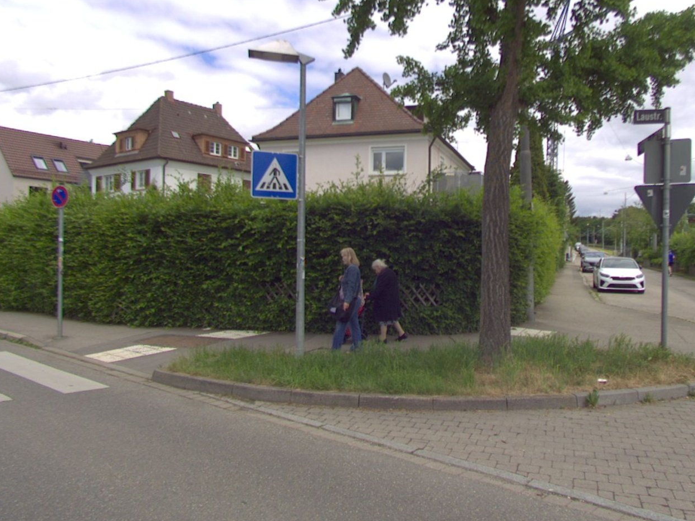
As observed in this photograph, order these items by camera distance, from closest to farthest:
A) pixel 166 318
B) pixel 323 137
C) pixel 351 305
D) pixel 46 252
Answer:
pixel 351 305 < pixel 166 318 < pixel 46 252 < pixel 323 137

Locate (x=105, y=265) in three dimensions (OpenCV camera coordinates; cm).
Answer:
(-517, 10, 1240)

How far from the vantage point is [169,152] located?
38082 millimetres

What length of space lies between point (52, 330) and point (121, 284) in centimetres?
152

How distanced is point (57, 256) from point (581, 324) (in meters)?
12.5

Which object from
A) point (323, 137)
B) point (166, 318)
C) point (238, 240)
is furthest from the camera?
point (323, 137)

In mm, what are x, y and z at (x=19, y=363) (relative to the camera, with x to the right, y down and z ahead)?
(-4830, 1481, 8657)

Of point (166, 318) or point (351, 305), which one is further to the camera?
point (166, 318)

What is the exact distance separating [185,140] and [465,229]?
33694 millimetres

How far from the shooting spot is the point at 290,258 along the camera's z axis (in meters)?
10.6

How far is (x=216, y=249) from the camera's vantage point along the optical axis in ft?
36.8

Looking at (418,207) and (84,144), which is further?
(84,144)

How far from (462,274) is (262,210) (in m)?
3.86

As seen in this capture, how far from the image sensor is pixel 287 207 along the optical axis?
35.1 feet

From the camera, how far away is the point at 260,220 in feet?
34.9

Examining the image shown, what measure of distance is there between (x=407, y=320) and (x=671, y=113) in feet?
17.3

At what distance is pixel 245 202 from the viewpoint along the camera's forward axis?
36.0 ft

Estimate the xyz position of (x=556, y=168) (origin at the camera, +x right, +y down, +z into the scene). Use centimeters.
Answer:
(1282, -546, 3315)

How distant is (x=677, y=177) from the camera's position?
7287 millimetres

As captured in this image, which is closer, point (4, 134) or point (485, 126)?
point (485, 126)

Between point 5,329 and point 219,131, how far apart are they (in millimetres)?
33844

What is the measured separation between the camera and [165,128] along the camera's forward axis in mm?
39625

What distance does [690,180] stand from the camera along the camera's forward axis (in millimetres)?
7216
